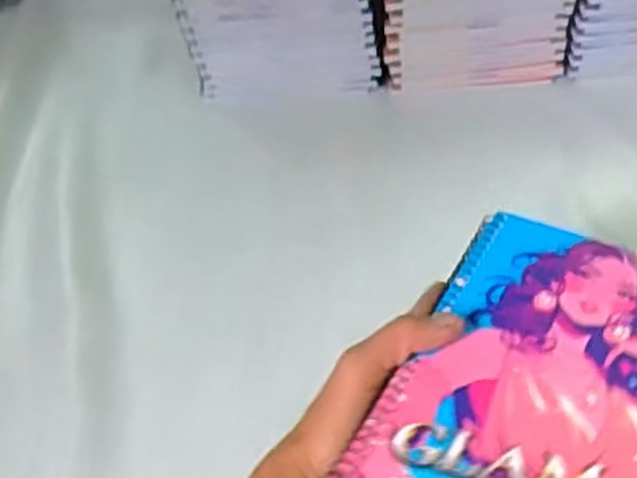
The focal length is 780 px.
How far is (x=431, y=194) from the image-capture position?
0.618m

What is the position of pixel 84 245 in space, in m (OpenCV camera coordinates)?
(-0.175, 0.007, 0.624)

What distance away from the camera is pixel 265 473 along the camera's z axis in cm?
36.4

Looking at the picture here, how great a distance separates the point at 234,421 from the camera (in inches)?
19.42

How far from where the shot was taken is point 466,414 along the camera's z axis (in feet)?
1.129

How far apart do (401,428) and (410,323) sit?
5.0 centimetres

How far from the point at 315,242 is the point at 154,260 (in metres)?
0.115

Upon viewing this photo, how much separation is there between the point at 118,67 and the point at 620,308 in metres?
0.568

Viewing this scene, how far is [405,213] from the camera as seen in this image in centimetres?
60.6

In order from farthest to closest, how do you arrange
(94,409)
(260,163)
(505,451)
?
(260,163) > (94,409) > (505,451)

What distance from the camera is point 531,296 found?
0.387m

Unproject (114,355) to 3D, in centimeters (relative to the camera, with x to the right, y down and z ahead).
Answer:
(-13.2, 7.8, 53.0)

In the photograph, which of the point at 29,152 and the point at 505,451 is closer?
the point at 505,451

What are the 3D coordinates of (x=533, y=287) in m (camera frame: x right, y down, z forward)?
(0.111, 0.025, 0.392)

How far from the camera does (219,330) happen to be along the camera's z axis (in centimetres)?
53.5

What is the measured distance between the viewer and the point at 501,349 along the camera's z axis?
0.367 meters

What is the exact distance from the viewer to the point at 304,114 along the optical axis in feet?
2.326

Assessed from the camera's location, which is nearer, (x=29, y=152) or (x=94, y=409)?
(x=94, y=409)

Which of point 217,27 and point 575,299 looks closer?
point 575,299

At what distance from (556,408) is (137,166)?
444 mm

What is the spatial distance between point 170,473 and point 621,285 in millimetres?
286

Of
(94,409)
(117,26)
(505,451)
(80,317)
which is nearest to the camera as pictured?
(505,451)

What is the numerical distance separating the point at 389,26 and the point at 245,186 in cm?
19.1
